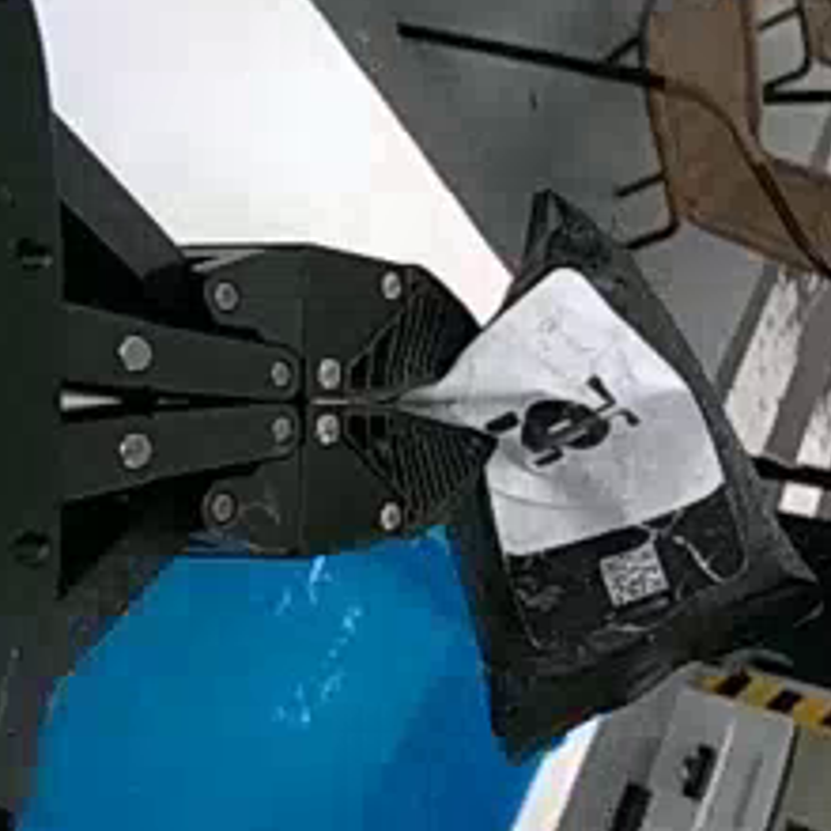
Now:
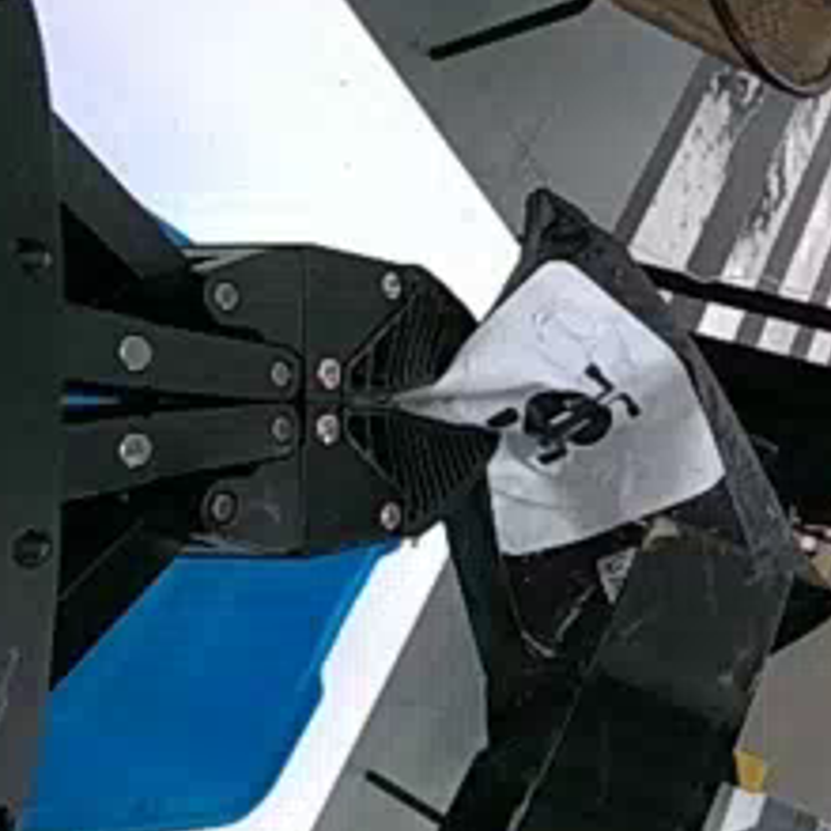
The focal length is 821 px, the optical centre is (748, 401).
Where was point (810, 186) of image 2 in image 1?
out of view
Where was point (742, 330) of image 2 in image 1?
[821, 505]
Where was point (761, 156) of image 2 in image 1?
[828, 336]
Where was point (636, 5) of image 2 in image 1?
[717, 227]
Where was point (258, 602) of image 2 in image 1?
[446, 803]
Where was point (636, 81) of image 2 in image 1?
[711, 282]
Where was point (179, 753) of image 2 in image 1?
out of view
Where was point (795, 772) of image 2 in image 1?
out of view
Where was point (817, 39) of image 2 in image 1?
out of view
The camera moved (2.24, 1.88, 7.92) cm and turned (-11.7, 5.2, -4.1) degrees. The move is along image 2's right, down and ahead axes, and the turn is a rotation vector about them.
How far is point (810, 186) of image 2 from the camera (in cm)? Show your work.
Match in image 1: out of view, so can't triangulate
Depth by eye ≈ 413.2 cm
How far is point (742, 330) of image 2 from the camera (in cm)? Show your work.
Match in image 1: (821, 505)
Lens distortion: small
Without the rotation = (821, 505) rotated by (11.7, -5.2, 4.1) degrees = (744, 339)
Parallax in y = 339 − 330 = 9 px, too small to triangulate
Depth by eye ≈ 358.5 cm
